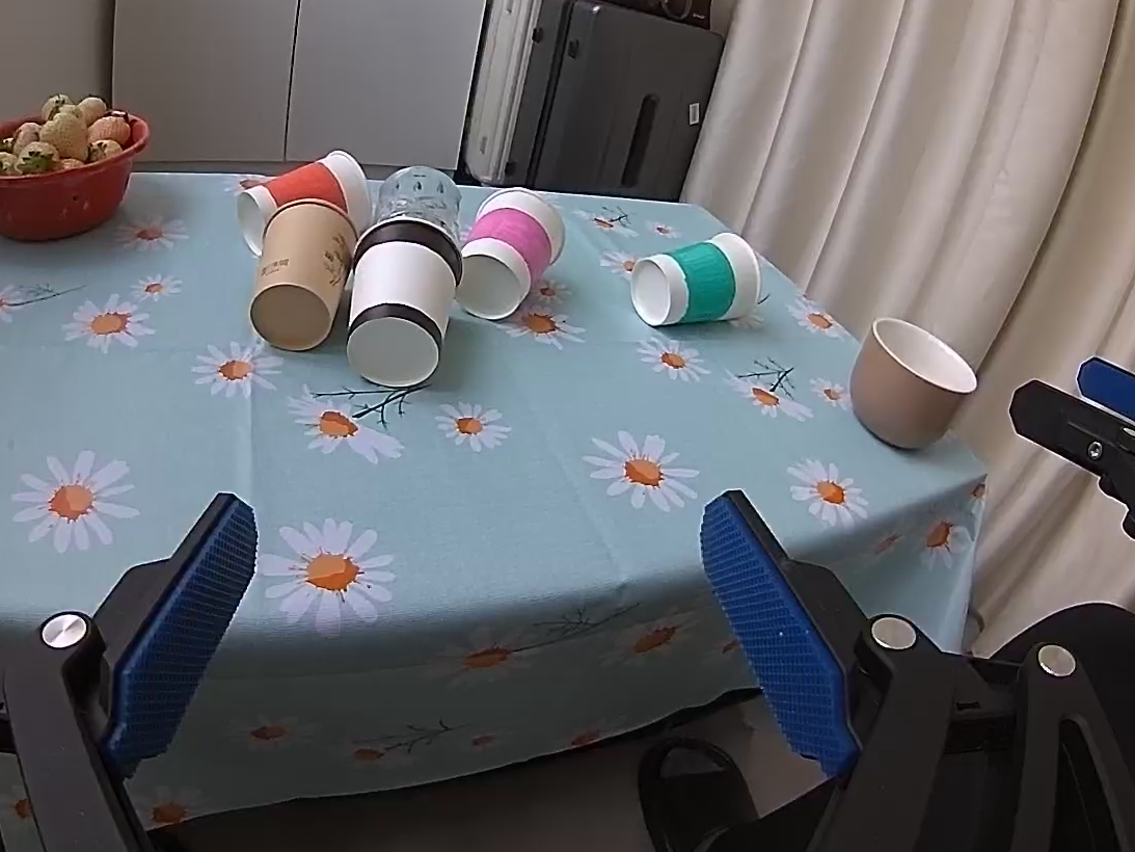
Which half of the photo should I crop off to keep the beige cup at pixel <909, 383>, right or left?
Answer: left
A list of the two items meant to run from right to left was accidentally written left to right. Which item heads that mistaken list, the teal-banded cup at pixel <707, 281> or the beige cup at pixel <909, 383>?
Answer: the teal-banded cup
